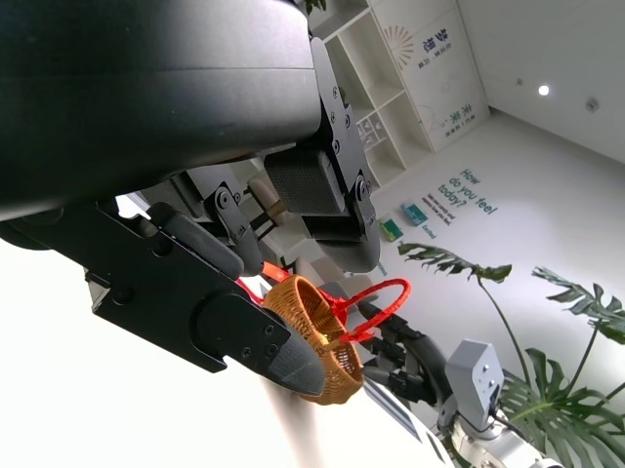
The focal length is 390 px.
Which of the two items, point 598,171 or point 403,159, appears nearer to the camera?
point 598,171

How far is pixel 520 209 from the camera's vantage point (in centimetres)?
316.2

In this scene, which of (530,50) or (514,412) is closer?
(514,412)

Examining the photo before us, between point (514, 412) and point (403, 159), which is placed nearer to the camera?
point (514, 412)

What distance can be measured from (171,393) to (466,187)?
3.644 meters

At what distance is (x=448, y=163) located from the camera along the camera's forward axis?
3915 mm

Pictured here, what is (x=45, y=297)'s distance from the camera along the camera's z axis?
285 millimetres

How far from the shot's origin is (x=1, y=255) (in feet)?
0.900

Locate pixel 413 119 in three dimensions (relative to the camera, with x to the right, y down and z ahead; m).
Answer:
(0.999, -1.199, 4.030)

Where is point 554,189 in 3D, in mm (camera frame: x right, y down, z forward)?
(1915, -361, 3111)

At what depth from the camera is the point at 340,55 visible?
11.981 ft

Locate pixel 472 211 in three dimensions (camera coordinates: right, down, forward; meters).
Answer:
(1.363, -0.203, 3.410)

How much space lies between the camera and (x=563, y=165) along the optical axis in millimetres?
3196

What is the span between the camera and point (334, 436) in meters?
0.579

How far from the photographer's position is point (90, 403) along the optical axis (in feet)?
0.863

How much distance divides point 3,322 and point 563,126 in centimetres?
385.3

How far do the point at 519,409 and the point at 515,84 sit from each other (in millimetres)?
2964

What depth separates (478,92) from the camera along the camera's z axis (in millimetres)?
3926

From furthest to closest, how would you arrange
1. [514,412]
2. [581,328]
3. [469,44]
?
[469,44] > [581,328] > [514,412]

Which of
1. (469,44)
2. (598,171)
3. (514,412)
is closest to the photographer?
(514,412)

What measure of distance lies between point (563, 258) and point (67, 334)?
315.1 cm

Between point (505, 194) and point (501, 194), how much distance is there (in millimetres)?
31

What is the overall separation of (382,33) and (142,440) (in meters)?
3.744
